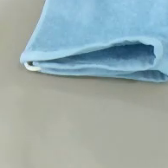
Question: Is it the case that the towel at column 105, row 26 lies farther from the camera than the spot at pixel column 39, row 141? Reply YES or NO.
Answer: YES

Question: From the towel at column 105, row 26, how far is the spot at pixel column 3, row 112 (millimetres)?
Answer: It's about 172mm.

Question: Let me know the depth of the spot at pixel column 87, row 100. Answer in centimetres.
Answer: Around 36.6cm.

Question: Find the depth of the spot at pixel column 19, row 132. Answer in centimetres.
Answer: The depth is 35.9cm.

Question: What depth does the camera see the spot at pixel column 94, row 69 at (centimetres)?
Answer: Maybe 37.7cm.

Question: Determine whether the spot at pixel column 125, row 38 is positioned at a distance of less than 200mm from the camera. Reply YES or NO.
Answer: NO

